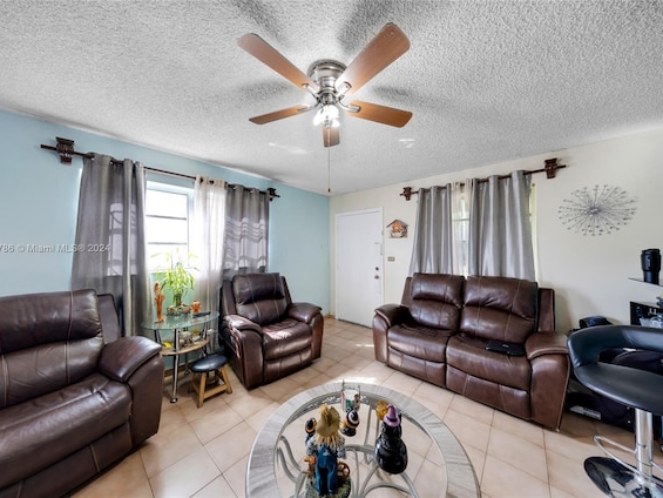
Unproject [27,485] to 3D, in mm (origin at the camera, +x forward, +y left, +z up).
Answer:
(1172, 1466, -1144)

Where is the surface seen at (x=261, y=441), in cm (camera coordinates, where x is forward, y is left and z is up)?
(109, 32, -88)

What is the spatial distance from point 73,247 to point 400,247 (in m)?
3.73

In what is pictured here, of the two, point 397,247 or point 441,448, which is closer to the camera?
point 441,448

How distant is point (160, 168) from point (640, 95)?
4156 millimetres

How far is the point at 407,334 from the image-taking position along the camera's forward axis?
2495mm

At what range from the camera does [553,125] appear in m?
1.98

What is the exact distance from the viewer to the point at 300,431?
1.76 meters

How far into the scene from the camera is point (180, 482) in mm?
1406

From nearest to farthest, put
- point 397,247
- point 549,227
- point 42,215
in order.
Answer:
point 42,215 → point 549,227 → point 397,247

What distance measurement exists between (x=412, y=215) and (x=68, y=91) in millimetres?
3632

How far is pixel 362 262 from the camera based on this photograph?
4.16 meters

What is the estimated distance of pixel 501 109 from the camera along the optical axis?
1784mm

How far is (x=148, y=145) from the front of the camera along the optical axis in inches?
97.7

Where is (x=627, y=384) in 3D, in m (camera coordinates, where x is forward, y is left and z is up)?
(1.19, -1.54, -0.70)

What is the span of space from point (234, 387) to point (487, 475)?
2.14 metres

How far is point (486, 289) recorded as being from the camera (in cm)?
254

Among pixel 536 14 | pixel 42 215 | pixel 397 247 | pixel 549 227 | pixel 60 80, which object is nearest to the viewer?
pixel 536 14

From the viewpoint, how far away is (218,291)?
2.97m

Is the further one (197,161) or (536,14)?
(197,161)

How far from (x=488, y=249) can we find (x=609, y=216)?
3.41 ft

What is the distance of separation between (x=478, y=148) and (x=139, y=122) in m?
3.23

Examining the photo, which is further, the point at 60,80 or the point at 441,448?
the point at 60,80
